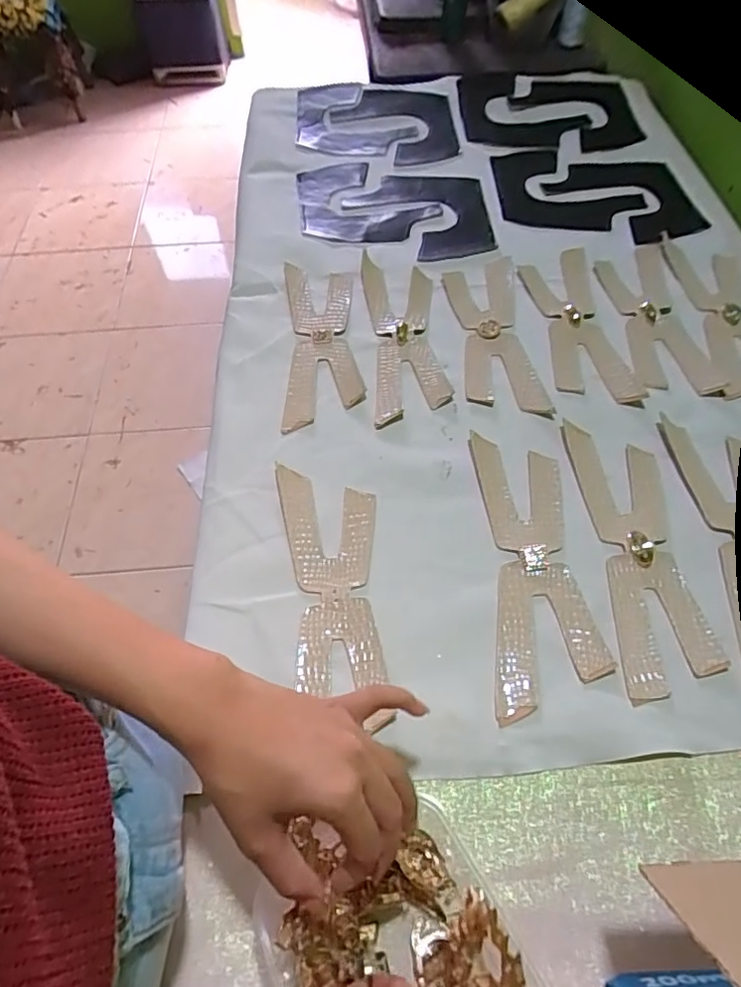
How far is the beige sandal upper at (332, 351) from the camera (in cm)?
59.1
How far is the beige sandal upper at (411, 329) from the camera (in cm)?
59.2
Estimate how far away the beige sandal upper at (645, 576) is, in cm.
45.1
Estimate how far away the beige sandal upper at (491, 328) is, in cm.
58.5
